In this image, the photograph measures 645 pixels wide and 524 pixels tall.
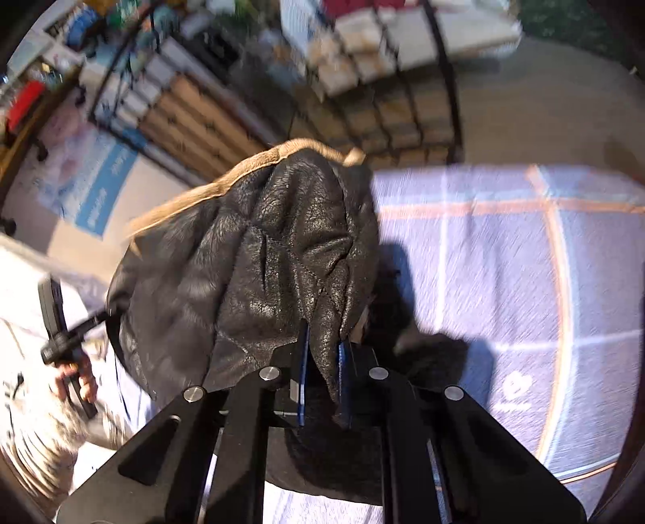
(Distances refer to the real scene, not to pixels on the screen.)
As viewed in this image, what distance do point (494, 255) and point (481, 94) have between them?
3.593 feet

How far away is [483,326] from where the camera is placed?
0.679 feet

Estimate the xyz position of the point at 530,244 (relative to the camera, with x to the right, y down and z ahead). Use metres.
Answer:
(0.228, -0.020, 0.202)

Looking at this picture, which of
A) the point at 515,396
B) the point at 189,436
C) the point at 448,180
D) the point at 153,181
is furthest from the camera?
the point at 153,181

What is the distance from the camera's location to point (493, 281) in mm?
215

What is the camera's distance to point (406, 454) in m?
0.045

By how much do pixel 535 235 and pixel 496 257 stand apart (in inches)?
2.42

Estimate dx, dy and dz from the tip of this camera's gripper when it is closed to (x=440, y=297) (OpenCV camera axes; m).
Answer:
(0.122, 0.000, 0.108)

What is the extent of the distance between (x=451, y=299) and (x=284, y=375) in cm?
20.9

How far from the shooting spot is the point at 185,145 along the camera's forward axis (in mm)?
871

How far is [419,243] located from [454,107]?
1.864ft

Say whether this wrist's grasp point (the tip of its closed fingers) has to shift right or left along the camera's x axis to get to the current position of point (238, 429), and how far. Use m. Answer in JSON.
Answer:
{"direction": "left", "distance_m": 0.024}

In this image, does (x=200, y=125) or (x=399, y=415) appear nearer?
(x=399, y=415)

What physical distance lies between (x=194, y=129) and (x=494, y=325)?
1056 millimetres

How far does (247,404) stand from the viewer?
65mm

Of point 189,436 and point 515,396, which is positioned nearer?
point 189,436

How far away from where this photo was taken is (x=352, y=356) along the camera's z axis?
0.297ft

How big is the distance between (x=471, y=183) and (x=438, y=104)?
0.918 m

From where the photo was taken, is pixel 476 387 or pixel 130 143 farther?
pixel 130 143

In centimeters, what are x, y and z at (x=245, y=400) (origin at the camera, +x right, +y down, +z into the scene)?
(-2.4, 4.3, 6.7)

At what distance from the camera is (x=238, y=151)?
90.7 centimetres

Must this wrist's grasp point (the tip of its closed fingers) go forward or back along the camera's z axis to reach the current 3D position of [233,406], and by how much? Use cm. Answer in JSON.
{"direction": "back", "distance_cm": 6.6}

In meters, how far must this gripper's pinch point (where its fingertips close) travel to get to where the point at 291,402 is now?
0.060

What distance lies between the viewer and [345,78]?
0.874 m

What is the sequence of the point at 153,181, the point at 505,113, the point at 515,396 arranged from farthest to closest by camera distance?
the point at 153,181 → the point at 505,113 → the point at 515,396

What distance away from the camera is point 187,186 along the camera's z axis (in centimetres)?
116.9

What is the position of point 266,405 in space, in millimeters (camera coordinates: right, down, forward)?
(-17, 45, 68)
